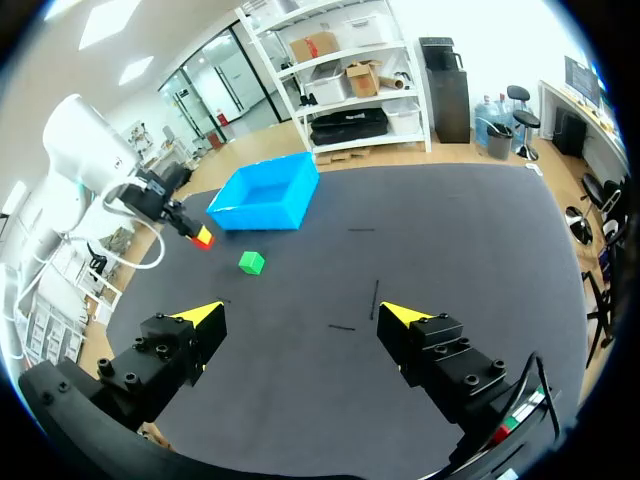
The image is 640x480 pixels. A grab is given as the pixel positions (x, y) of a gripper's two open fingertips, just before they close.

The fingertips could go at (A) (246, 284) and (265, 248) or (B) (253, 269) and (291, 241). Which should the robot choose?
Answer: A

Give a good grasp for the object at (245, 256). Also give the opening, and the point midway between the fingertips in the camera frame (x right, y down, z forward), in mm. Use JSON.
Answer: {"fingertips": [[237, 279], [273, 252]], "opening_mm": 85, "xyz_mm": [-98, 60, 373]}

